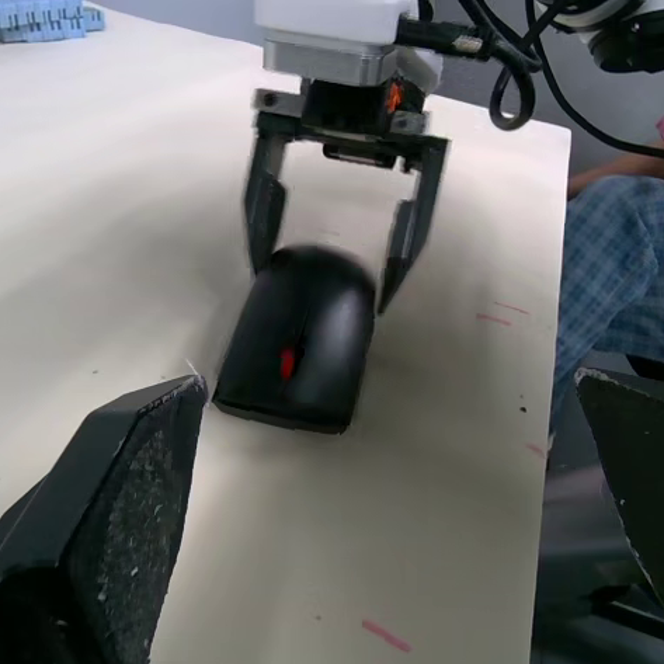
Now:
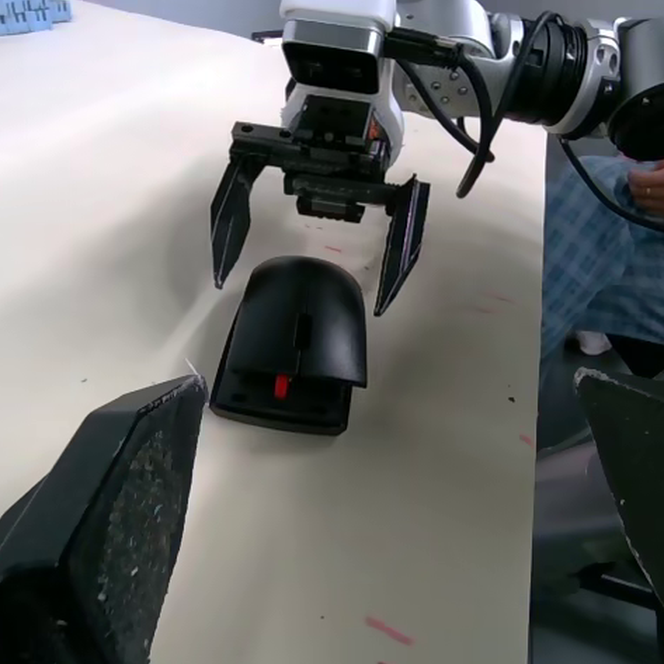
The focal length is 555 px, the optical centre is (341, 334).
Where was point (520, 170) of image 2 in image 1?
[541, 185]
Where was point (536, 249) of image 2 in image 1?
[555, 261]
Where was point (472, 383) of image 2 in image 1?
[483, 392]
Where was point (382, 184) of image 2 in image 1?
moved
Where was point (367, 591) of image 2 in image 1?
[365, 594]
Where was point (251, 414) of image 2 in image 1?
[257, 412]
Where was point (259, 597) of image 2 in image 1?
[254, 594]
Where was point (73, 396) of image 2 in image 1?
[82, 387]
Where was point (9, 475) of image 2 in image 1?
[13, 460]
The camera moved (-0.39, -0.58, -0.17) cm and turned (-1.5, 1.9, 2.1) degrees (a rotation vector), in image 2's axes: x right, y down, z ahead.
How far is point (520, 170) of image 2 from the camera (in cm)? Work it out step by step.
Same point in image 1: (541, 185)
Lens distortion: small
With the camera's turn undone = (541, 185) rotated by (1.5, -1.9, -2.1) degrees = (516, 164)
Parallax in y = 164 − 170 = -6 px, too small to triangulate
Depth ≈ 51.0 cm
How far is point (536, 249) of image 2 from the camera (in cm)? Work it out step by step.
Same point in image 1: (555, 261)
Lens distortion: small
With the camera's turn undone = (555, 261) rotated by (1.5, -1.9, -2.1) degrees = (532, 240)
Parallax in y = 240 − 249 = -9 px, too small to triangulate
Depth ≈ 39.3 cm
